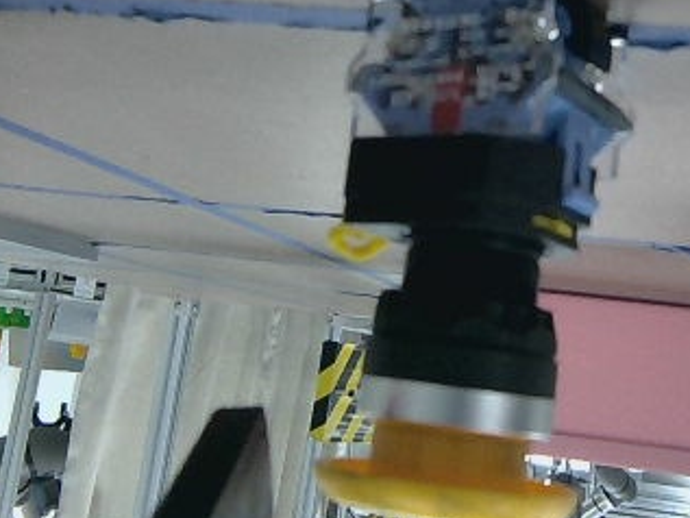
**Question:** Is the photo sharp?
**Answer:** No, the photo is somewhat blurry.

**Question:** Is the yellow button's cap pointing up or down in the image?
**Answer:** pointing down

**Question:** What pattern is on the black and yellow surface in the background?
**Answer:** diagonal stripes

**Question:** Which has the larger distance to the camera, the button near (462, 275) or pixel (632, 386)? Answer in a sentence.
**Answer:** Pixel (632, 386) is further.

